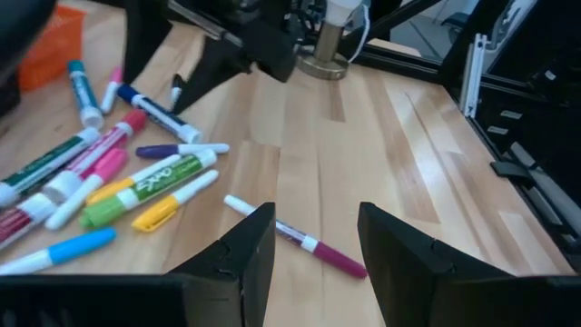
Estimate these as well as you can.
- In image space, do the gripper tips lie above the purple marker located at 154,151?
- No.
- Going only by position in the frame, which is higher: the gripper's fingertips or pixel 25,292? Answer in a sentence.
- In the frame, the gripper's fingertips appear higher than pixel 25,292.
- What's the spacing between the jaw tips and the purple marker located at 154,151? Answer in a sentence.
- It's 22.3 cm.
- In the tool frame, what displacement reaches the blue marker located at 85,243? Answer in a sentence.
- Shift 15.4 cm left, 6.4 cm down and 7.4 cm forward.
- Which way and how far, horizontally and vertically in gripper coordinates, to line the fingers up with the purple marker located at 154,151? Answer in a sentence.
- Go 14.2 cm left and 2.6 cm down.
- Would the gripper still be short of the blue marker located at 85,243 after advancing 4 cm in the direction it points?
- yes
